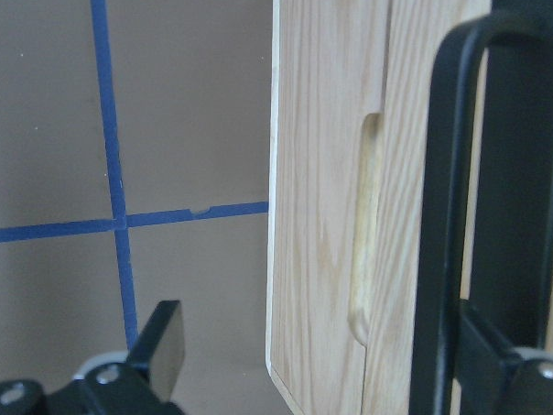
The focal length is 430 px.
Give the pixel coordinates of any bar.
(441, 264)
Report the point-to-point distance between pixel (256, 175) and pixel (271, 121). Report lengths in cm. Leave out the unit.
4.6
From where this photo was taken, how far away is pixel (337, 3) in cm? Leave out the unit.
23.9
